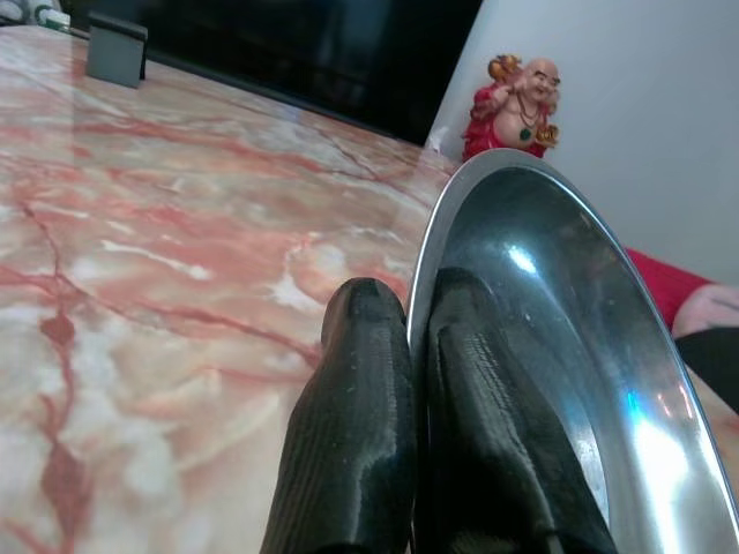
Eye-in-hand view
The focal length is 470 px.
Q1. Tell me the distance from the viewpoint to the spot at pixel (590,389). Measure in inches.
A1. Roughly 8.0 inches from the viewpoint.

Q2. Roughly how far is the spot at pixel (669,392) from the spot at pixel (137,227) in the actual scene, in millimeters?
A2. About 350 millimeters, straight-line.

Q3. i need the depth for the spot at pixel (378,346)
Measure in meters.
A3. The spot at pixel (378,346) sits about 0.071 meters away.

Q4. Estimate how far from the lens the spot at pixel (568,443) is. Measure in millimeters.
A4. The depth is 62 millimeters.

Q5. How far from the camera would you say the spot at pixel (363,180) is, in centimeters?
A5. Maybe 64.4 centimeters.

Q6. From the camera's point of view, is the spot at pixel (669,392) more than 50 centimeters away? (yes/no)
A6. No

